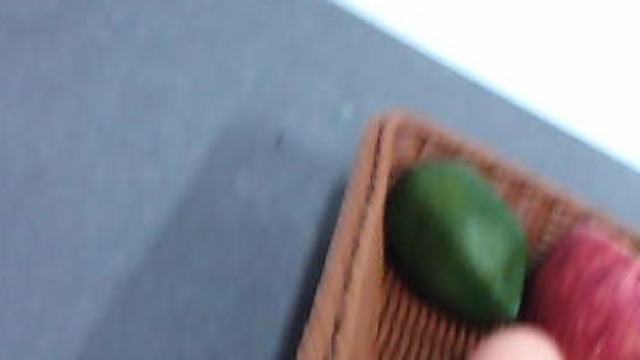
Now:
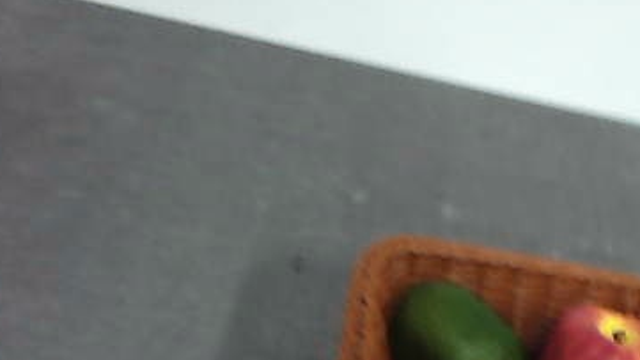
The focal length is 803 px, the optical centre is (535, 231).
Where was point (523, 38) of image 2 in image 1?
[525, 34]
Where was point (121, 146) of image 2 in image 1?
out of view
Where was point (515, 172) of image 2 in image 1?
[497, 147]
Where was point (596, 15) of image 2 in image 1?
[600, 31]
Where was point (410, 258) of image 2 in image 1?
[417, 139]
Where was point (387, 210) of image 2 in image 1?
hidden
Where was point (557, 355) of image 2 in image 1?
[568, 259]
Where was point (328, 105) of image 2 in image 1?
[323, 31]
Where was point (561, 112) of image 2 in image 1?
[541, 120]
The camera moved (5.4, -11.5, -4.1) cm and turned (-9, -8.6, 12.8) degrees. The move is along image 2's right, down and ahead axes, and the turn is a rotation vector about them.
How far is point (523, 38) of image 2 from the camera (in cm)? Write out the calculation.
In image 1: (525, 34)
Lens distortion: small
Without the rotation = (525, 34) rotated by (9, 8.6, -12.8) degrees = (587, -113)
Parallax in y = -113 − 38 = -151 px
Pixels from centre = -113 − 231 = -344 px
Depth = (focal length × move down − pixels from centre × move ahead) ÷ parallax = (803 × (-11.5) − (-344) × (-4.1)) ÷ (-151) = (-9234.5 − 1410.4) ÷ (-151) = -10644.9 ÷ (-151) = 70.5 cm
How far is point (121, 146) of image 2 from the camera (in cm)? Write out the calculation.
In image 1: out of view, so can't triangulate
Estimated depth ≈ 52.9 cm
